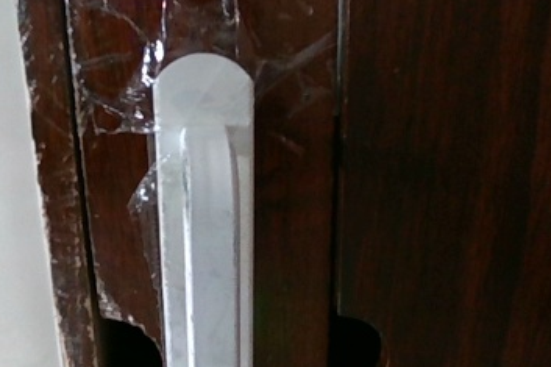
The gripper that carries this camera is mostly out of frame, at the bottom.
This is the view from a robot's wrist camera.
**Question:** How far are the fingers' ends from the handle?
**Answer:** 1.4cm

